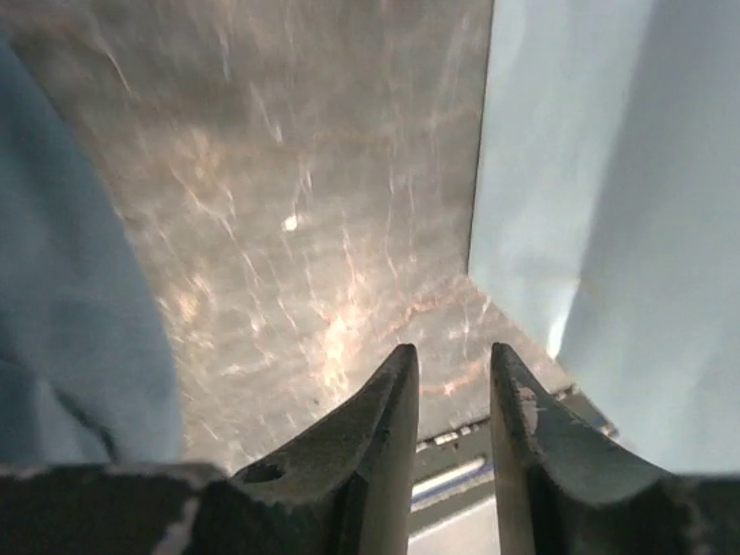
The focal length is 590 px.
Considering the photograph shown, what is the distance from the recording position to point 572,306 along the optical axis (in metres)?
0.20

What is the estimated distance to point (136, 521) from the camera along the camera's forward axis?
0.03 m

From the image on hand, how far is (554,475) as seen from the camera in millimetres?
65

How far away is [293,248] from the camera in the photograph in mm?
202

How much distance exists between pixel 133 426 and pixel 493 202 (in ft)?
0.46

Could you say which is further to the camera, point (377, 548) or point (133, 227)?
point (133, 227)

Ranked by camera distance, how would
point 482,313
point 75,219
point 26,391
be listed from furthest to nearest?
point 482,313
point 75,219
point 26,391

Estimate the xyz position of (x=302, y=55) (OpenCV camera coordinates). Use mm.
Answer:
(-17, -59, 160)

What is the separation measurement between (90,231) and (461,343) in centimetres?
18.5

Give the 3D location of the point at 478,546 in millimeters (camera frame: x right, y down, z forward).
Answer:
(100, 249, 533)

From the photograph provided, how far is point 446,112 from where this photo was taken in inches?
7.67

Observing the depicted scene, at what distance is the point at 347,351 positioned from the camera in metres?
0.25

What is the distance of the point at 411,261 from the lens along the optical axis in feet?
0.78

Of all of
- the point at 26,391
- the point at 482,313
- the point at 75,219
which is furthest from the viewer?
the point at 482,313

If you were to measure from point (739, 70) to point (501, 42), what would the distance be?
0.08 m

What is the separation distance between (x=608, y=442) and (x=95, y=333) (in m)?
0.14

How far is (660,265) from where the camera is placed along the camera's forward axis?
154 millimetres

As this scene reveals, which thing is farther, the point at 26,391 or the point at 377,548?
the point at 26,391

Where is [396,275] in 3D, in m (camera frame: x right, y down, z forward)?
(0.011, -0.001, 0.237)

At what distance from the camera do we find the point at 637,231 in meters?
0.16

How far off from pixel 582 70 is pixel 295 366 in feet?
0.51

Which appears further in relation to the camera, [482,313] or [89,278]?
[482,313]

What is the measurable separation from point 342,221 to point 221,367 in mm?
71
